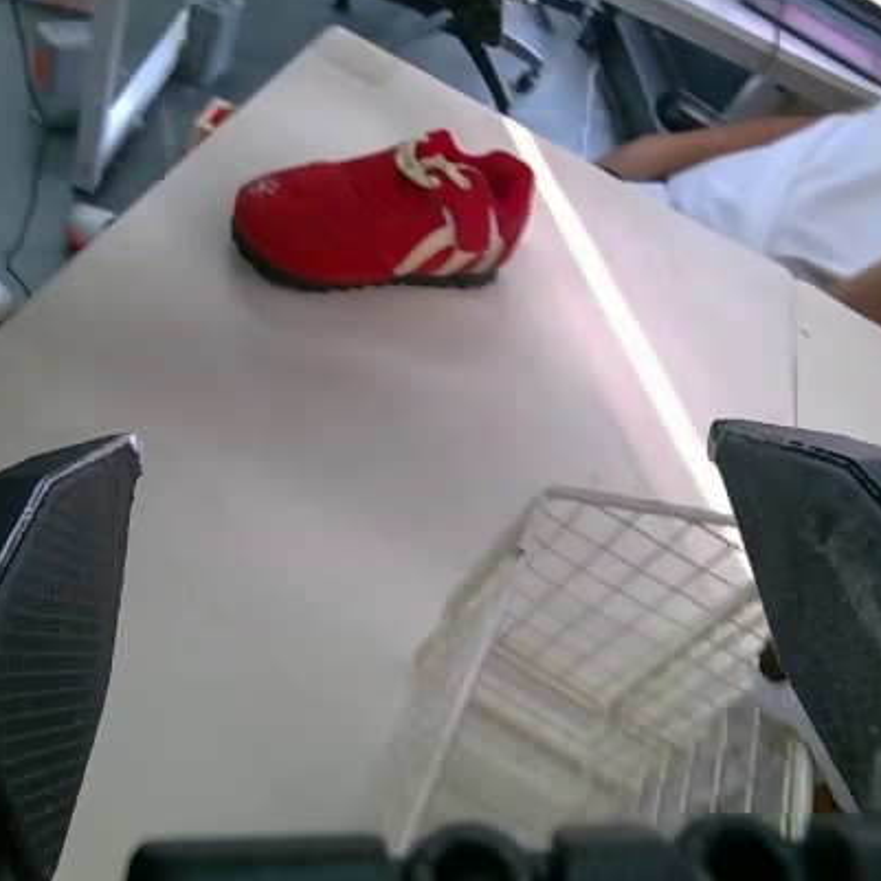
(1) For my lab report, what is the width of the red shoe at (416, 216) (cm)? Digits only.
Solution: 6.8
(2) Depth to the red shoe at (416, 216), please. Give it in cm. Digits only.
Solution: 42.3
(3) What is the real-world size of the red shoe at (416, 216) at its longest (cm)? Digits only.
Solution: 15.4
